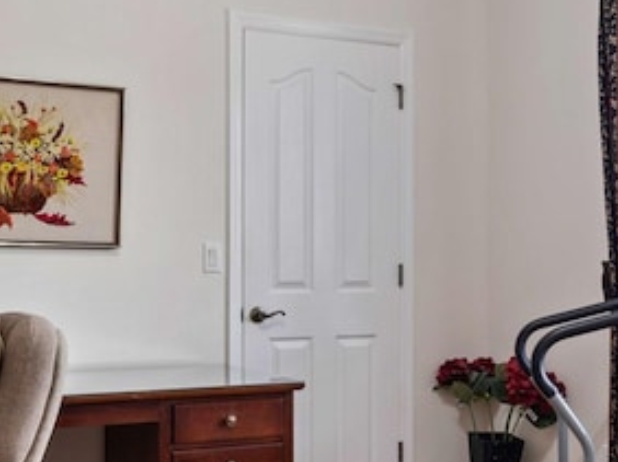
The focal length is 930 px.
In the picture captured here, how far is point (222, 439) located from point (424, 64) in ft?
6.59

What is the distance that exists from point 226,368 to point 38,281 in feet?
2.51

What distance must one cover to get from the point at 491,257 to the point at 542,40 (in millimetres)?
958

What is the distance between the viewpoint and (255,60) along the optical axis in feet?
12.5

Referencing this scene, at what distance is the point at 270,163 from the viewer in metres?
3.82

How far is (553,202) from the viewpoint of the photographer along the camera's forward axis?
3854 mm

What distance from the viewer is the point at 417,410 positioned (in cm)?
405

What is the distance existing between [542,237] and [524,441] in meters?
0.87

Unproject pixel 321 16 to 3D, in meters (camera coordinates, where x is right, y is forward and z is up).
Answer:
(0.05, 3.94, 0.89)

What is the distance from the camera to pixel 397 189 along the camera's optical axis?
4078 mm

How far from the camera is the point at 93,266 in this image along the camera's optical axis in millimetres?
3466

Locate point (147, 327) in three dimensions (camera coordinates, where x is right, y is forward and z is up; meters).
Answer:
(-0.62, 3.55, -0.37)

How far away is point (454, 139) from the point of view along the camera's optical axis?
421 cm

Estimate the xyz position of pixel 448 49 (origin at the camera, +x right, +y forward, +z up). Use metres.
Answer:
(0.62, 4.22, 0.81)

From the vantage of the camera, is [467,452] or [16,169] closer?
[16,169]

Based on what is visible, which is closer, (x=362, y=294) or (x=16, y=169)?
(x=16, y=169)

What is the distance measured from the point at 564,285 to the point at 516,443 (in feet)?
2.25

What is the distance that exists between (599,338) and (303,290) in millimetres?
1175

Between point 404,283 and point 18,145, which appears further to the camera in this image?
point 404,283

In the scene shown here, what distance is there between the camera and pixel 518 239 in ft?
13.3

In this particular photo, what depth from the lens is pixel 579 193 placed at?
3.72 metres
